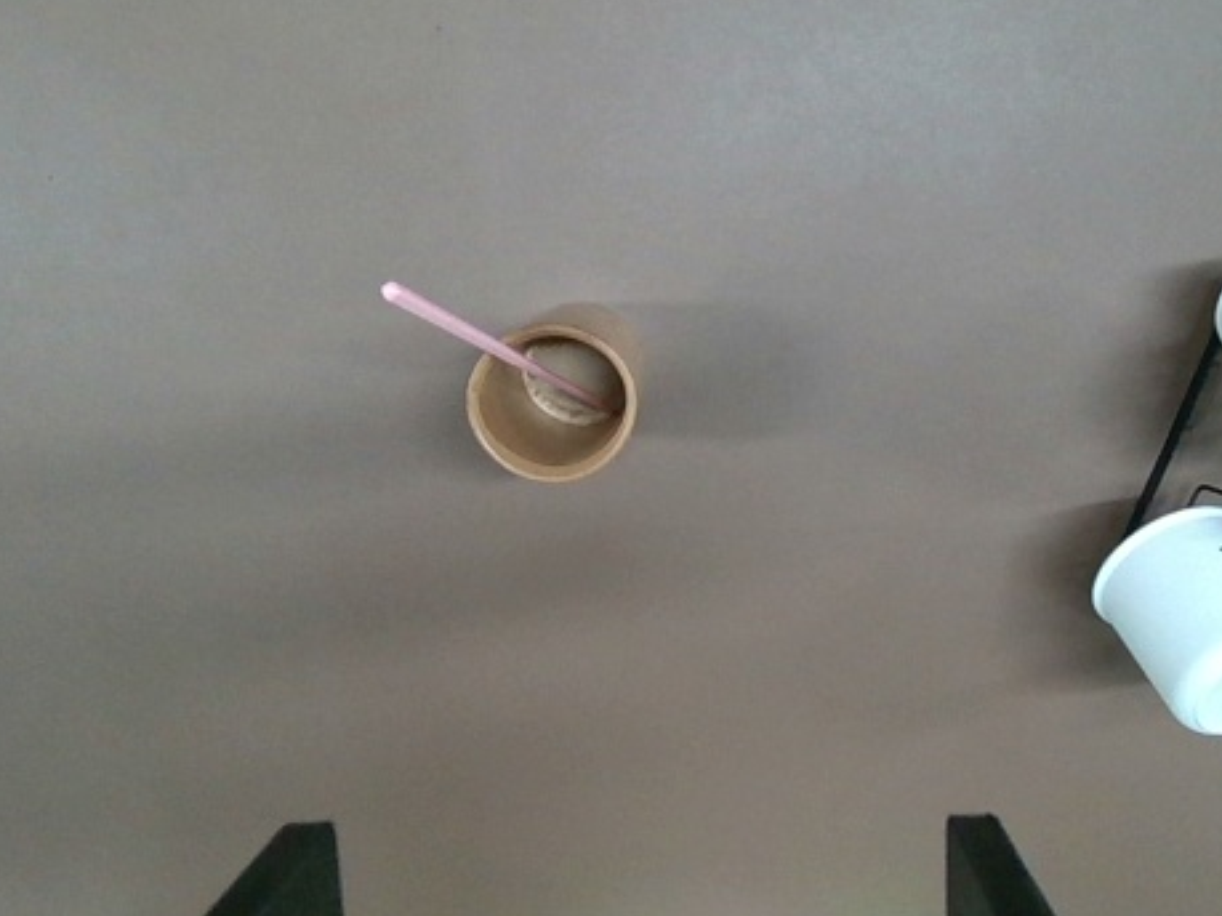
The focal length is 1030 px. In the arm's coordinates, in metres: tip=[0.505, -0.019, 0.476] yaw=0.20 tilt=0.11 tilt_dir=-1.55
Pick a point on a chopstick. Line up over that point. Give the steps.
Chopstick: at (485, 344)
Where the gripper would land: (703, 380)
Error right in the image ≈ -0.097 m
Error up in the image ≈ 0.040 m
Image right, in the arm's axes = (cos(yaw), sin(yaw)) = (cos(0.20), sin(0.20)) = (0.980, 0.199)
Image up, in the arm's axes = (-sin(yaw), cos(yaw)) = (-0.199, 0.980)
Move = error right · image right + error up · image up = -0.097 · (0.980, 0.199) + 0.040 · (-0.199, 0.980) = (-0.103, 0.020) m
New position = tip + move = (0.505, -0.019) + (-0.103, 0.020) = (0.402, 0.001) m
Distance to move = √((-0.103)² + 0.020²) = 0.105 m
Lined up to begin with (within 0.02 m)? 0.105 ≥ 0.02, so no
